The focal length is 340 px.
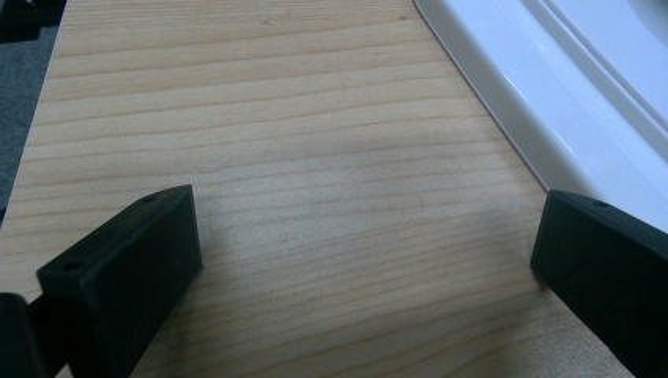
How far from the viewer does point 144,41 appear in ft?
0.44

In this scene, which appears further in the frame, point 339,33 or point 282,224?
point 339,33

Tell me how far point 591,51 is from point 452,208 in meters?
0.09

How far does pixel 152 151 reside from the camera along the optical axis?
0.374 ft

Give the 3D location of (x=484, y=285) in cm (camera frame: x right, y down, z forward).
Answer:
(4.3, 2.8, 9.7)

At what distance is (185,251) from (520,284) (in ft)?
0.30

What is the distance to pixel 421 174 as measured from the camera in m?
0.11

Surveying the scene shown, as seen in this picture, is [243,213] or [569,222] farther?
[243,213]

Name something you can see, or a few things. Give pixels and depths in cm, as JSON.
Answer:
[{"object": "white lid", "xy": [583, 101], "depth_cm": 11.5}]

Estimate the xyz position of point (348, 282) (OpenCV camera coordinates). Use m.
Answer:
(0.004, 0.027, 0.097)

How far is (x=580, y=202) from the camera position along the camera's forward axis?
0.07 m

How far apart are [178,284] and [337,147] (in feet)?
0.21

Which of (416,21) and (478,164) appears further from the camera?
(416,21)

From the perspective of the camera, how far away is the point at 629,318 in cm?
6.2

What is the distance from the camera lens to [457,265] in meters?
0.10

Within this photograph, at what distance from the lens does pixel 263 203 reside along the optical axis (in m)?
0.11

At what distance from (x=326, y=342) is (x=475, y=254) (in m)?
0.05

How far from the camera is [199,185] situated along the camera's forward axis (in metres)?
0.11
